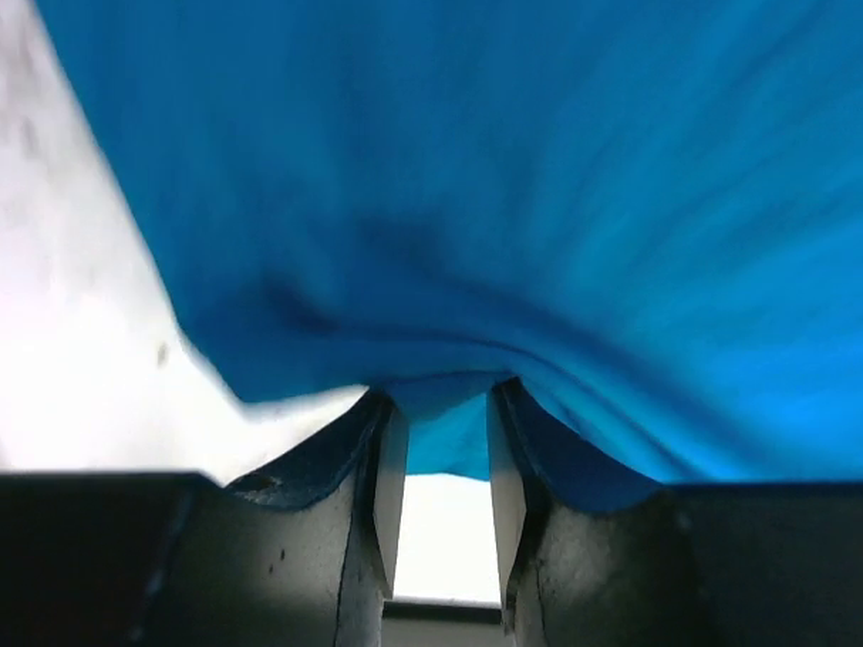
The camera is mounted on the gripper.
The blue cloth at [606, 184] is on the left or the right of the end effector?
Right.
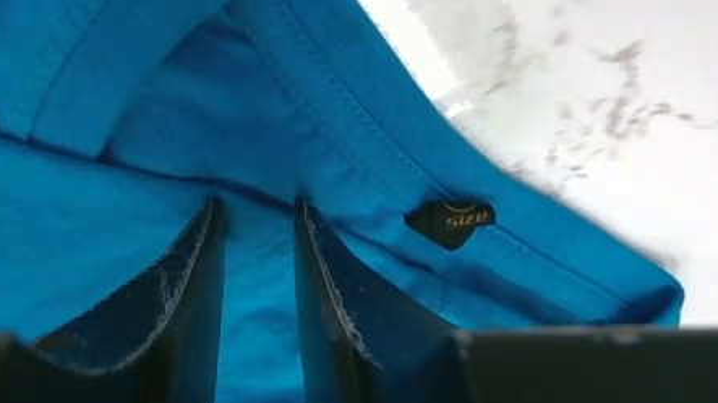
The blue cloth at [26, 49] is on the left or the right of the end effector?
Left.
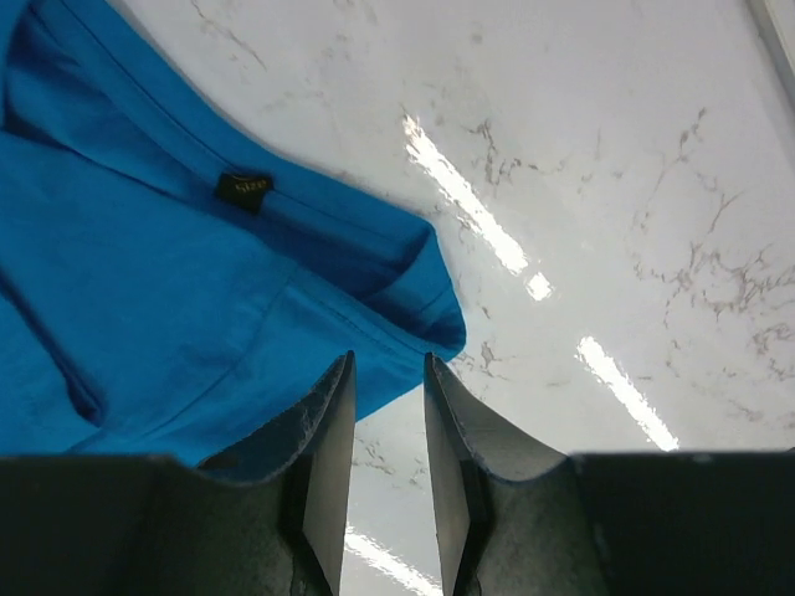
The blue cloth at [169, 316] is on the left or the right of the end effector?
Left.
